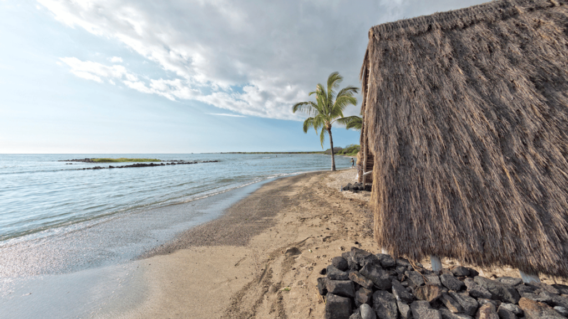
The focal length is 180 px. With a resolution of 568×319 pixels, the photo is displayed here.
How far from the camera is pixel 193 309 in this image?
7.97 ft

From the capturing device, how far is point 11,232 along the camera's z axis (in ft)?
17.2

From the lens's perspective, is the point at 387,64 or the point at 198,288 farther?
the point at 387,64

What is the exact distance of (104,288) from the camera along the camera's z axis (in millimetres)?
2918

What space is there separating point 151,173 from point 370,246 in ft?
79.1

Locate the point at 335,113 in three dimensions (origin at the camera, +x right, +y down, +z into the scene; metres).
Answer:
(4.34, -3.87, 15.40)

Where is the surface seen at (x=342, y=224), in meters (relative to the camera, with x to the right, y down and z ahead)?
(1.57, 1.75, 4.89)

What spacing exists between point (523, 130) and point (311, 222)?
4.24 meters

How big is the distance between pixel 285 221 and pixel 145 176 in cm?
1773

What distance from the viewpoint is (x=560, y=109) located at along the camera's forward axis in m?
2.50

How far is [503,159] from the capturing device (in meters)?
2.46

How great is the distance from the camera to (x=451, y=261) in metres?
2.91

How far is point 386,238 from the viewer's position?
2.72m

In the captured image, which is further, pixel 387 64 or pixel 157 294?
pixel 387 64

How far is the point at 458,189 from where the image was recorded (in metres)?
2.52

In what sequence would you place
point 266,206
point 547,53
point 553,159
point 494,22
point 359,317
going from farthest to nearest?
point 266,206
point 494,22
point 547,53
point 553,159
point 359,317

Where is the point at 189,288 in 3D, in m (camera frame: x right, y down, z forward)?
(-1.46, 2.01, 2.84)

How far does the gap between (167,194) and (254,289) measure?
929 cm

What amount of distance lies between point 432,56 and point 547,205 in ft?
9.21

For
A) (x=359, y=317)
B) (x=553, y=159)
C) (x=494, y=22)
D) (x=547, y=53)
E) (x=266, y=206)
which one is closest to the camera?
(x=359, y=317)

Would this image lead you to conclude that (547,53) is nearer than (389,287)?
No

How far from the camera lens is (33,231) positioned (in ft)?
17.4

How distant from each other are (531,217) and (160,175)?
22.7 meters
